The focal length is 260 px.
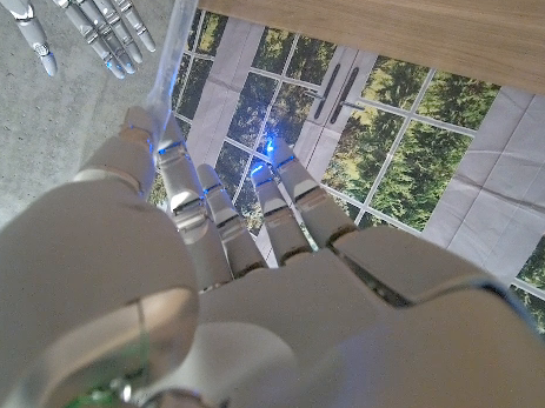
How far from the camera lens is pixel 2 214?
72.4 centimetres

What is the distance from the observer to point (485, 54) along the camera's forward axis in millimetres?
460

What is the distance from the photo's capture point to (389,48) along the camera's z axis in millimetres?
567

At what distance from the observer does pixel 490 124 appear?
1.712ft

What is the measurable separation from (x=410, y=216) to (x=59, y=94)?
3.241ft

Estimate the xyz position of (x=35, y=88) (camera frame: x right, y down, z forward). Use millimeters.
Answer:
(-669, -299, 685)

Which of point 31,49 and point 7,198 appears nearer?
point 31,49

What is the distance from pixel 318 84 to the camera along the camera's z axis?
670 millimetres

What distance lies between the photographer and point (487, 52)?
1.484 feet

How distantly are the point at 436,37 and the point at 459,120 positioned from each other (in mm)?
154

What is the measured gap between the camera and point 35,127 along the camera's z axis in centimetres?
71.6

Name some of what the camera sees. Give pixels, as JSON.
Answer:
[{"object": "clear pipette", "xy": [165, 73]}]

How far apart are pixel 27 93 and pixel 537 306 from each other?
3.975 ft

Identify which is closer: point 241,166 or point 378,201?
point 378,201

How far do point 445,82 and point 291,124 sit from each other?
32.3cm

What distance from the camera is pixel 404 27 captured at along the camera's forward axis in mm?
485

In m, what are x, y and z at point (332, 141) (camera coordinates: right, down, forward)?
(0.139, -0.135, 0.644)

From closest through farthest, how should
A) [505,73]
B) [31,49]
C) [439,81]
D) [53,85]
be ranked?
1. [505,73]
2. [439,81]
3. [31,49]
4. [53,85]
